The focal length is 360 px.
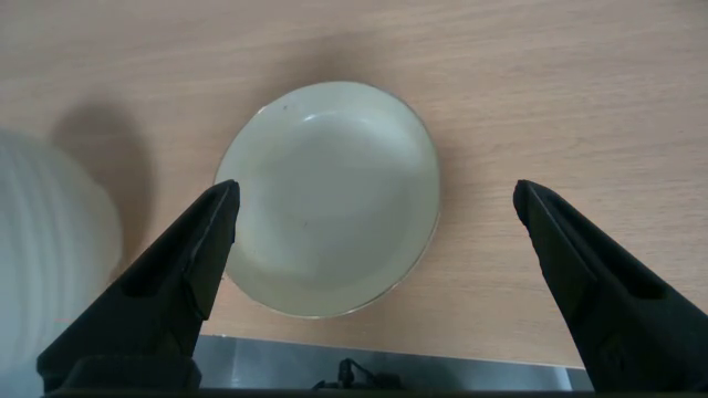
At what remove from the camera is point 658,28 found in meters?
0.23

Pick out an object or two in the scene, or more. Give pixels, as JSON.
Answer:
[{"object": "white ribbed pot", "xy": [50, 254]}, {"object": "small dish", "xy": [332, 199]}]

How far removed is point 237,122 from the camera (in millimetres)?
330
